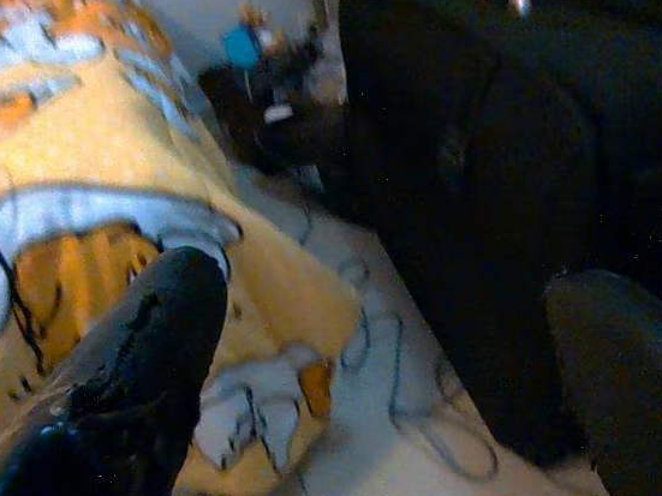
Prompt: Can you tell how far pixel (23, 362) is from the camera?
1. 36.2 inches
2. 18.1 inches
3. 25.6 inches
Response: 2

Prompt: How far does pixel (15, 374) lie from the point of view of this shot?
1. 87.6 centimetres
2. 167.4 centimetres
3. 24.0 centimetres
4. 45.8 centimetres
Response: 4

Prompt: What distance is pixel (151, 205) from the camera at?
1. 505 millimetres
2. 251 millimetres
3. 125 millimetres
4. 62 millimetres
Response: 1

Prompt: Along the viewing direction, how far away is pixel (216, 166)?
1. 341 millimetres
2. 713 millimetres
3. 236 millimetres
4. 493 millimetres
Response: 2

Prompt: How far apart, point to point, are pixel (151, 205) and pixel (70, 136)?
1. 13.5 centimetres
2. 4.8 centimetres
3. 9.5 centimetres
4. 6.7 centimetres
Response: 1

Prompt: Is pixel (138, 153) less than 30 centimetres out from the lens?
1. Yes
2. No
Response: 2

